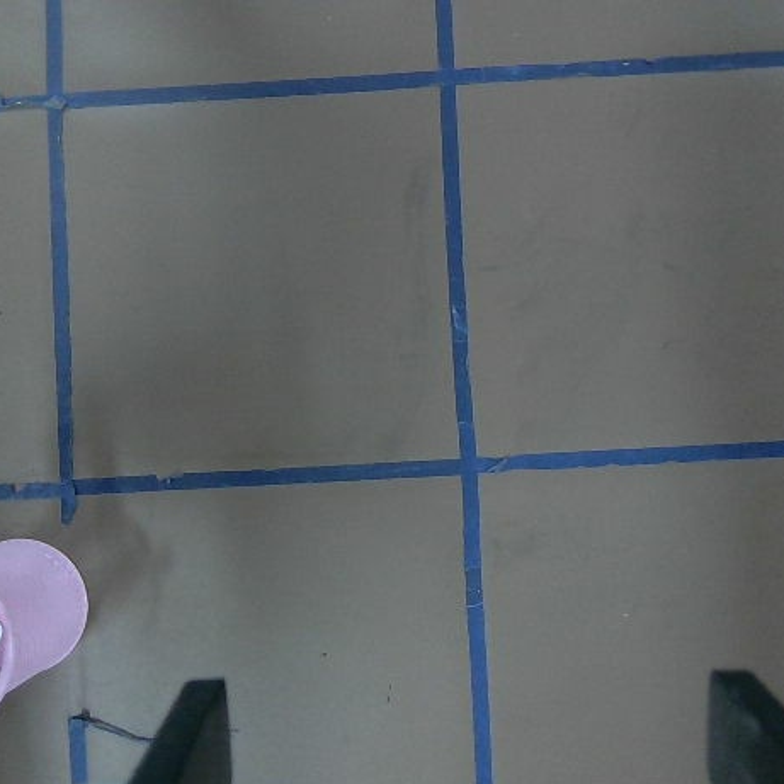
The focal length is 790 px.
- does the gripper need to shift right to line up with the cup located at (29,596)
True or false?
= false
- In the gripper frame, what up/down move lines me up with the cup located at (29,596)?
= down 0.069 m
